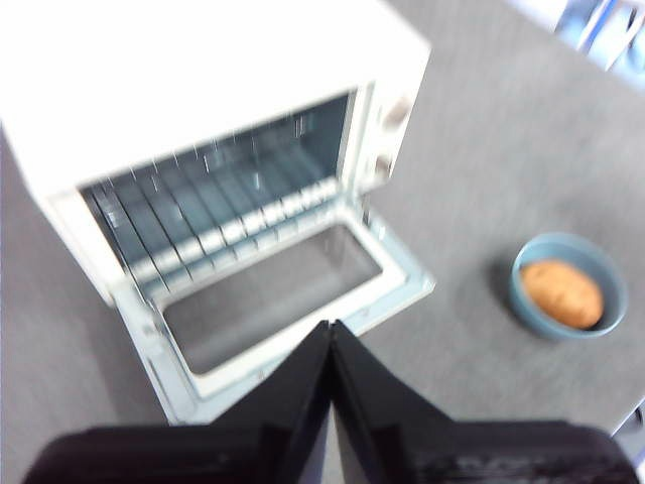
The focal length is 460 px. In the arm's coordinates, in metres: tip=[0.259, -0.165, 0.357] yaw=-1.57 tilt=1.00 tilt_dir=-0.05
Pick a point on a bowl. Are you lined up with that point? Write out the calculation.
Bowl: at (529, 304)
Where the gripper would land, going straight down: below the picture
Gap right in the picture ≈ 0.238 m
Gap up in the picture ≈ 0.194 m
Picture right, in the arm's axes = (cos(yaw), sin(yaw)) = (cos(-1.57), sin(-1.57)) = (0.001, -1.000)
Picture up, in the arm's axes = (-sin(yaw), cos(yaw)) = (1.000, 0.001)
Move = gap right · picture right + gap up · picture up = 0.238 · (0.001, -1.000) + 0.194 · (1.000, 0.001) = (0.194, -0.238) m
Target = tip + move = (0.259, -0.165) + (0.194, -0.238) = (0.453, -0.403) m
Length of the move = √(0.194² + (-0.238)²) = 0.307 m
Lined up (within 0.02 m)? 0.307 ≥ 0.02, so no
